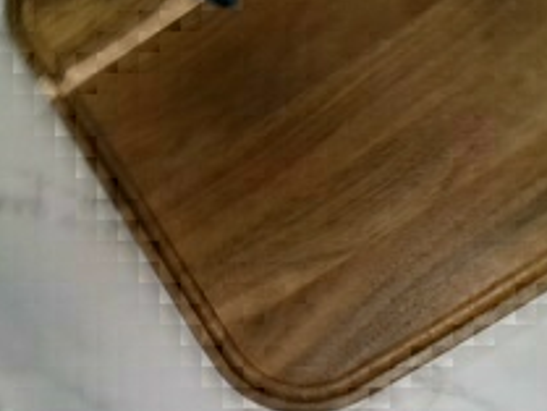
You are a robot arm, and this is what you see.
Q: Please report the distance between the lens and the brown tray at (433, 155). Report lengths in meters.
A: about 0.414m
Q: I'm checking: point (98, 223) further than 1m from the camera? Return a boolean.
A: false
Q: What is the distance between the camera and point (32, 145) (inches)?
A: about 17.7in
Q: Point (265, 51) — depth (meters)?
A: about 0.431m
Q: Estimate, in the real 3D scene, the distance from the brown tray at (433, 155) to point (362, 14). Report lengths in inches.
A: about 3.3in
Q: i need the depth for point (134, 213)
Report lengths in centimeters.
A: about 43.0cm
